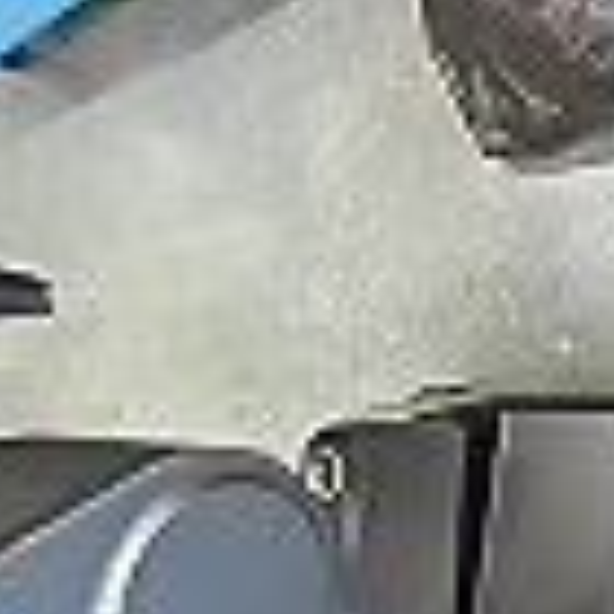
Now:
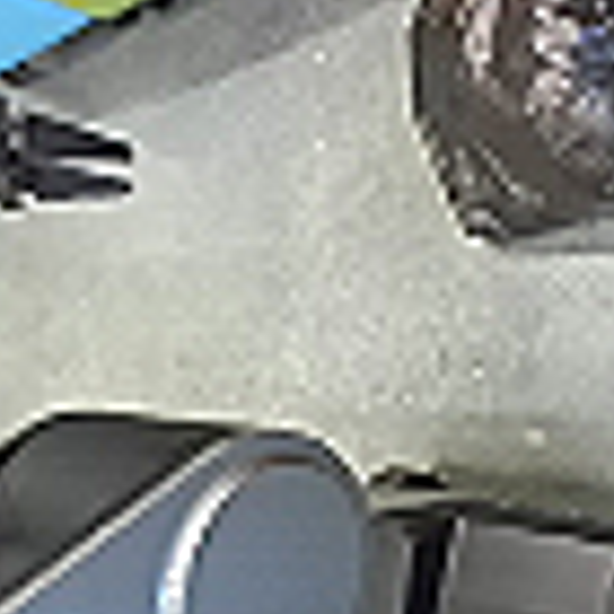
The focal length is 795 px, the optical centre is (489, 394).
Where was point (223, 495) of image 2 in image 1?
moved
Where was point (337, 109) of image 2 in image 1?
[345, 54]
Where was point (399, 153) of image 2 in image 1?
[410, 89]
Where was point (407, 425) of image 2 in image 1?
[435, 350]
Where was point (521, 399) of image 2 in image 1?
[548, 311]
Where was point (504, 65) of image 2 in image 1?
out of view
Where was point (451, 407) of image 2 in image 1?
[478, 328]
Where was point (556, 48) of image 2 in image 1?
out of view
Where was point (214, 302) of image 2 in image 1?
[236, 257]
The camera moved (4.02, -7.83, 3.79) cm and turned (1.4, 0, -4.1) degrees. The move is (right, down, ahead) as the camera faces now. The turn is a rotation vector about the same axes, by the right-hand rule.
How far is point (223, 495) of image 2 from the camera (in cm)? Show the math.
In image 1: it moved, so can't triangulate
Depth ≈ 30.6 cm
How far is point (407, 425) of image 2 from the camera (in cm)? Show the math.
In image 1: (435, 350)
Lens distortion: small
With the camera's turn undone = (435, 350) rotated by (-1.4, 0, 4.1) degrees = (438, 366)
Shift in y = 366 - 425 = -59 px
Pixels from centre = 366 - 394 = -28 px
Depth = (focal length × move down - pixels from centre × move ahead) / shift = (795 × (-7.83) - (-28) × 3.79) / (-59) = (-6224.85 - (-106.12)) / (-59) = -6118.73 / (-59) = 103.7 cm
